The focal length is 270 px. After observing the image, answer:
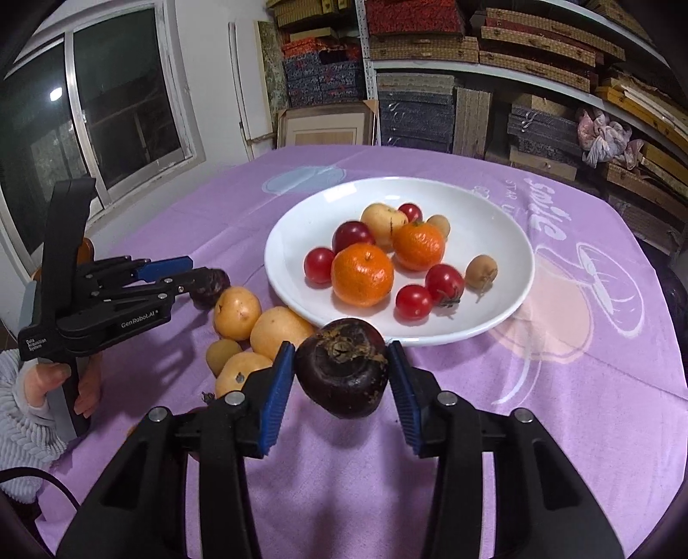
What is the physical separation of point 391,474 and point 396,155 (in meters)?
0.579

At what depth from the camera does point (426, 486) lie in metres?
0.111

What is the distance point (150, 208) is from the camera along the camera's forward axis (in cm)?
102.9

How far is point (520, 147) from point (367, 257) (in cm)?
119.0

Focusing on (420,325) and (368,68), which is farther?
(368,68)

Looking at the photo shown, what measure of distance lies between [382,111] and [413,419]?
1444 mm

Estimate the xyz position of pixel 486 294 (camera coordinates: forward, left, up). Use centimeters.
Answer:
(19.7, -12.2, -0.9)

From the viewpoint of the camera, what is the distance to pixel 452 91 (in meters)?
0.910

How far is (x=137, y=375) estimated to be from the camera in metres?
0.182

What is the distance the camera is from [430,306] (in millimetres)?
181

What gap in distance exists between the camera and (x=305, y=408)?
6.30 inches

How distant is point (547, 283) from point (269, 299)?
0.281 meters

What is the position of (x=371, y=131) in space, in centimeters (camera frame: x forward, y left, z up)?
(117.1, -15.8, 76.3)

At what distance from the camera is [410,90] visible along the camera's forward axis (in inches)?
39.74

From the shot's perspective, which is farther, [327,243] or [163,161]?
[163,161]

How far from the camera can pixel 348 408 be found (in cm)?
10.1

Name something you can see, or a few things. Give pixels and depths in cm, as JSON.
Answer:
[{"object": "white plate", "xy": [301, 232], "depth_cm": 28.7}, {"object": "larger mangosteen", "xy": [344, 374], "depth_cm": 10.5}]

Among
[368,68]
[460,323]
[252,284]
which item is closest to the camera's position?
[460,323]
